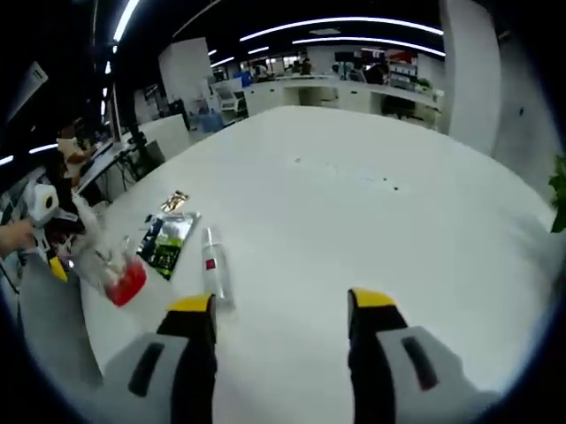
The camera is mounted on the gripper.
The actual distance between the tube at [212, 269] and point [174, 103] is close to 4.79 m.
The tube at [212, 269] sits 0.20 m from the camera.
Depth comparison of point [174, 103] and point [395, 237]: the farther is point [174, 103].
